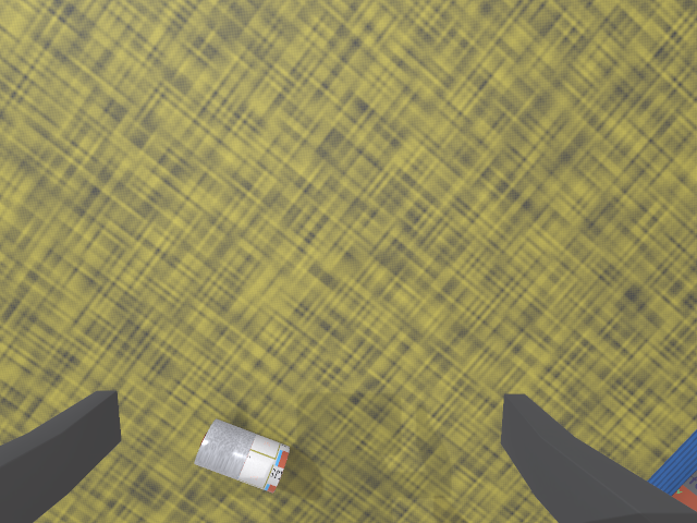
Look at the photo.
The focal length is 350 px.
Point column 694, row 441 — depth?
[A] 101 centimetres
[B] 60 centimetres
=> [A]
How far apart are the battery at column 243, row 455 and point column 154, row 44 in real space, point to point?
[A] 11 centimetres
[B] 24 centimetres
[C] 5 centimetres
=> [B]
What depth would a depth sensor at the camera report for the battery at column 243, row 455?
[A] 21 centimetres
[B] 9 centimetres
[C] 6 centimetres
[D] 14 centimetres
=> [A]
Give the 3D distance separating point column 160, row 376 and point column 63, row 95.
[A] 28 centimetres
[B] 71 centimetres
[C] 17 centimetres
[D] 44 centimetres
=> [C]
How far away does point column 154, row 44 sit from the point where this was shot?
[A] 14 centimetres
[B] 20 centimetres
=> [B]
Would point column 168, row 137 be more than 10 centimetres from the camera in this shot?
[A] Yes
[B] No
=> [A]
